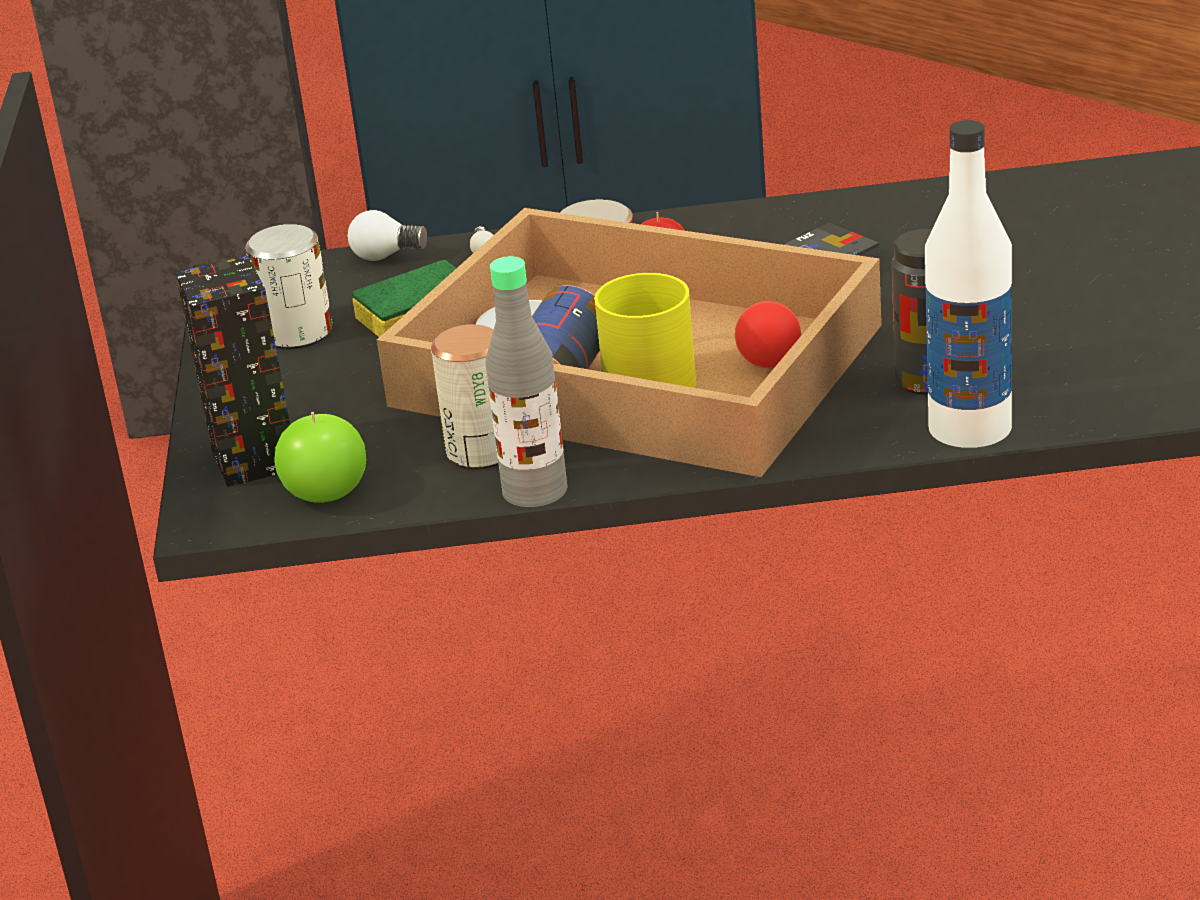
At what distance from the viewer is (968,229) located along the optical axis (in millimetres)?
2082

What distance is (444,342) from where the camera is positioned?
218.8 centimetres

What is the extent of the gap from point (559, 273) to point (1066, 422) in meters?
0.598

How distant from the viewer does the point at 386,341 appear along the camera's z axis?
230.0 centimetres

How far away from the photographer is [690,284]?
2462mm

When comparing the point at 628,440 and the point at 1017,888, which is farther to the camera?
the point at 1017,888

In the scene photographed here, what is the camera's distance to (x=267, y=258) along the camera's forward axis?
7.895 ft

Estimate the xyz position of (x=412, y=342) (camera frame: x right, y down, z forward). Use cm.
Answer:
(-18.0, -10.3, 229.3)

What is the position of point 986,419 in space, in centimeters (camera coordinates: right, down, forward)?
(35.1, -2.8, 216.9)

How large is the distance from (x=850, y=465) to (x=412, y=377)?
17.25 inches

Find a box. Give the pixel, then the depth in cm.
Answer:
(235, 366), 218.3 cm

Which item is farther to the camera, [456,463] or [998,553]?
[998,553]

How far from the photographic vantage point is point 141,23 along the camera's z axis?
12.490 ft

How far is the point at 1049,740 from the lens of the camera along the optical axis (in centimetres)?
326.8

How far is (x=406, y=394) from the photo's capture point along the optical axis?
2.323 m

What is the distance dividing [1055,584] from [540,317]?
1.514m

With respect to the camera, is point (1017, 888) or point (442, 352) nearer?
point (442, 352)

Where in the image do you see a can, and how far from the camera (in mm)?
(465,395), 2182 mm

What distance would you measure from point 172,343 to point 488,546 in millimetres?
717
